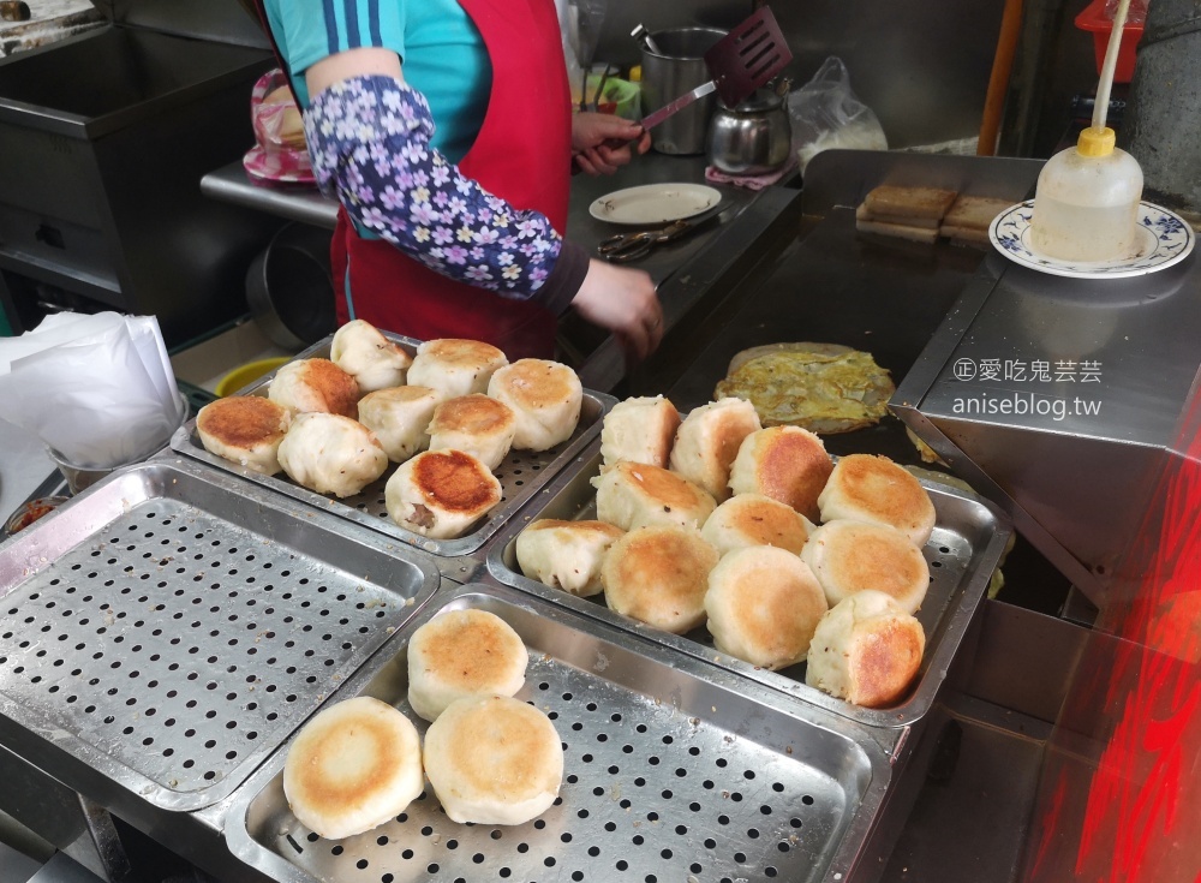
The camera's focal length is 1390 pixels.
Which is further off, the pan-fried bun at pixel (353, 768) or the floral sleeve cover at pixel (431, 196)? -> the floral sleeve cover
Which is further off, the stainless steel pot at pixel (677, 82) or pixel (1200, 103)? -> the stainless steel pot at pixel (677, 82)
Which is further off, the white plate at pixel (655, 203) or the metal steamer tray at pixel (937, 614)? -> the white plate
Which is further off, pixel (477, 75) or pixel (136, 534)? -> pixel (477, 75)
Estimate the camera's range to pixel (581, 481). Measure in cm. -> about 113.1 centimeters
